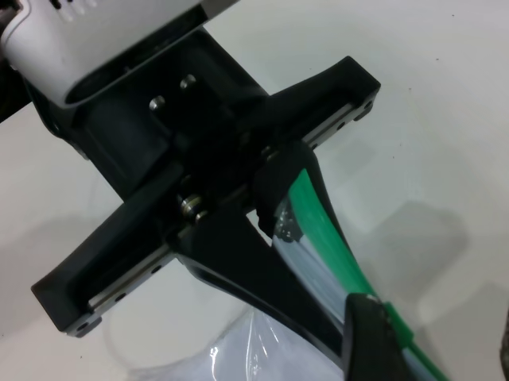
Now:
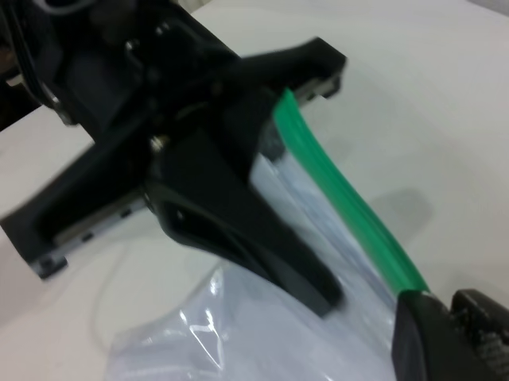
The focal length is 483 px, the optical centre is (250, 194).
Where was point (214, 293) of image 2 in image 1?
hidden
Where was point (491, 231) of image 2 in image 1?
out of view
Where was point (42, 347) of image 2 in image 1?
[75, 341]
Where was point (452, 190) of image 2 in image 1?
[501, 183]
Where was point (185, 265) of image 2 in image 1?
hidden
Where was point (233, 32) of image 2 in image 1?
[258, 14]
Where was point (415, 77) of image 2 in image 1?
[456, 60]
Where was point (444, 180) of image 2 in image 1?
[491, 172]
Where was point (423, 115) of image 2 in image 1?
[466, 102]
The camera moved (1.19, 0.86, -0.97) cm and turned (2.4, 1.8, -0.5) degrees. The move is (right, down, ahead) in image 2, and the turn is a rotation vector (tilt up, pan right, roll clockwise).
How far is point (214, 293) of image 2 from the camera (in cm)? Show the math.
In image 1: hidden, so can't triangulate
Depth by eye ≈ 29.0 cm
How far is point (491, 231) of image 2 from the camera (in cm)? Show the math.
In image 1: out of view, so can't triangulate
Depth by eye ≈ 24.8 cm
